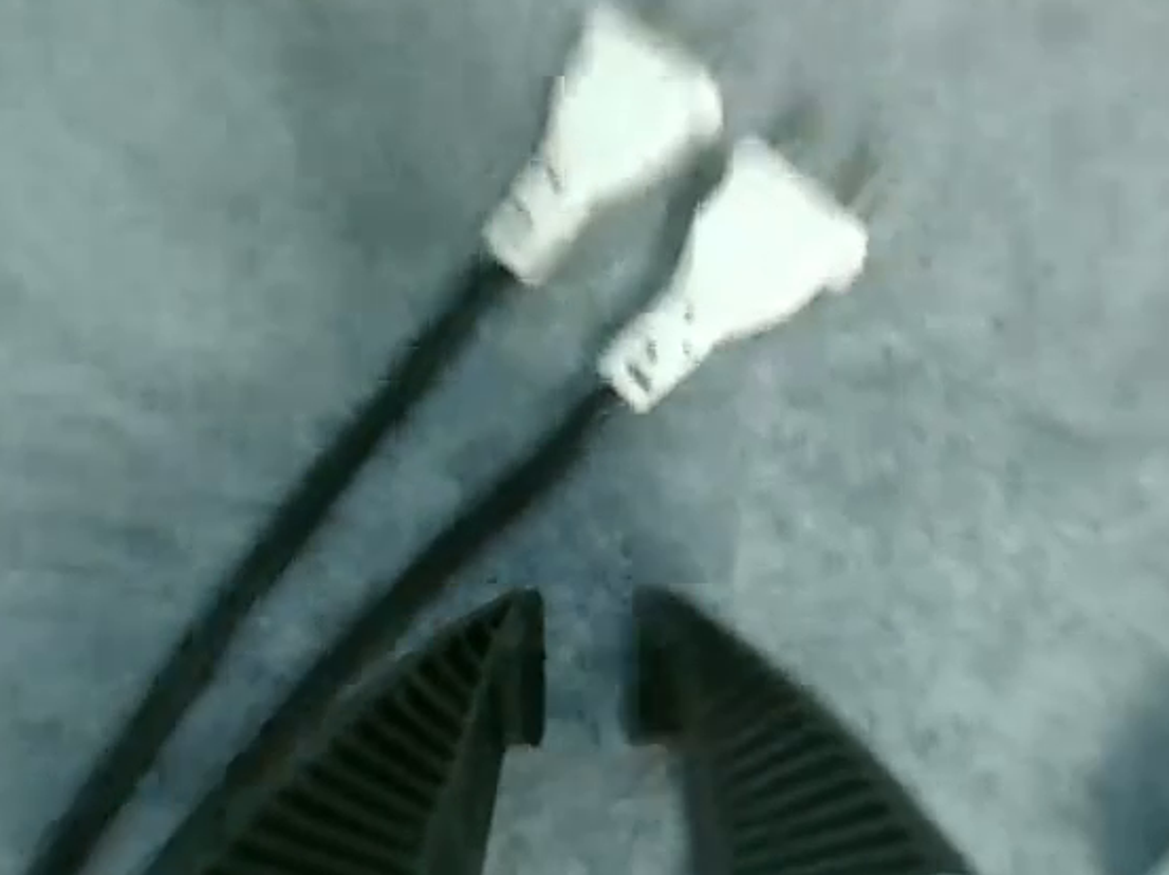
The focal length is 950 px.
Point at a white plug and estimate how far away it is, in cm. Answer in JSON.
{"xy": [633, 100], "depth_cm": 14.9}
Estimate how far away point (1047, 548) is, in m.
0.133
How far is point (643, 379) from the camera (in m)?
0.143
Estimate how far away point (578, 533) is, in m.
0.140
